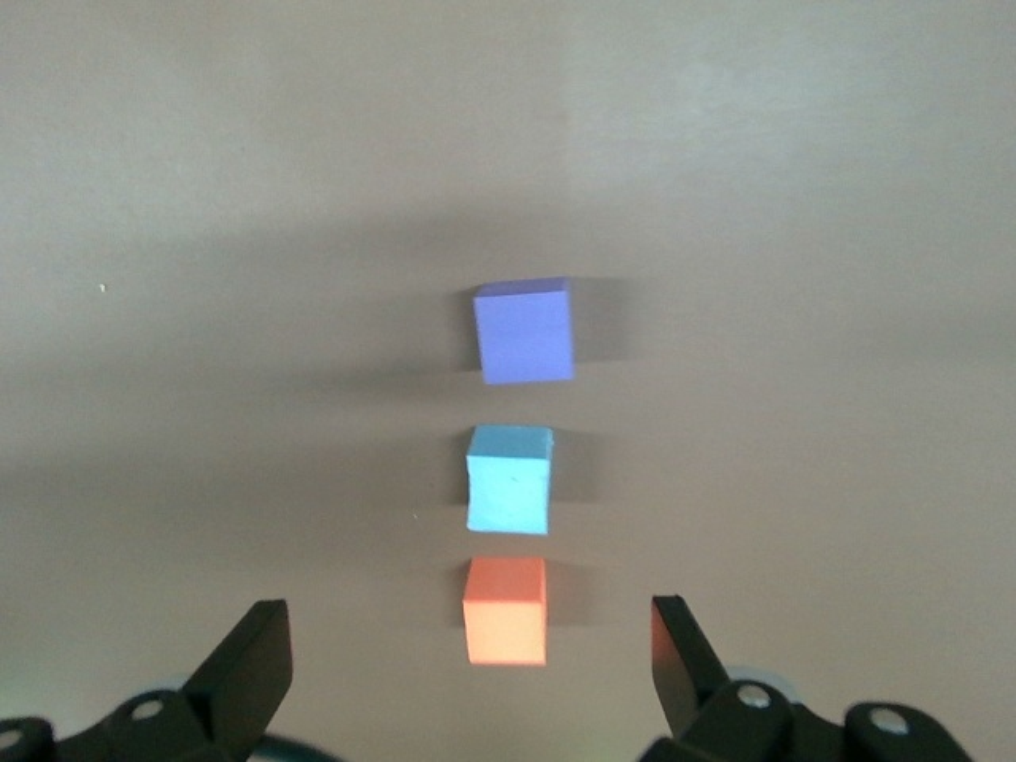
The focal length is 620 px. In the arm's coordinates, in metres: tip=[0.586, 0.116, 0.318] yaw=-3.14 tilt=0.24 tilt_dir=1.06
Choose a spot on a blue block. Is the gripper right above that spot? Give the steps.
Blue block: at (510, 456)
Spot straight below the gripper: (537, 350)
Offset right in the picture: about -0.020 m
Offset up in the picture: about -0.082 m
Picture right, in the arm's axes = (cos(yaw), sin(yaw)) = (cos(-3.14), sin(-3.14)) = (-1.000, -0.002)
Picture up, in the arm's axes = (-sin(yaw), cos(yaw)) = (0.002, -1.000)
Move = offset right * picture right + offset up * picture up = -0.020 * (-1.000, -0.002) + (-0.082) * (0.002, -1.000) = (0.020, 0.082) m
New position = tip + move = (0.586, 0.116) + (0.020, 0.082) = (0.606, 0.198) m
Distance to move = sqrt(0.020^2 + 0.082^2) = 0.084 m
Lined up (within 0.02 m)? 0.084 >= 0.02, so no
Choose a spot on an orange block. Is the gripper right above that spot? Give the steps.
Orange block: at (505, 588)
Spot straight below the gripper: (537, 350)
Offset right in the picture: about -0.027 m
Offset up in the picture: about -0.205 m
Picture right, in the arm's axes = (cos(yaw), sin(yaw)) = (cos(-3.14), sin(-3.14)) = (-1.000, -0.002)
Picture up, in the arm's axes = (-sin(yaw), cos(yaw)) = (0.002, -1.000)
Move = offset right * picture right + offset up * picture up = -0.027 * (-1.000, -0.002) + (-0.205) * (0.002, -1.000) = (0.027, 0.205) m
New position = tip + move = (0.586, 0.116) + (0.027, 0.205) = (0.613, 0.321) m
Distance to move = sqrt(0.027^2 + 0.205^2) = 0.207 m
Lined up (within 0.02 m)? 0.207 >= 0.02, so no
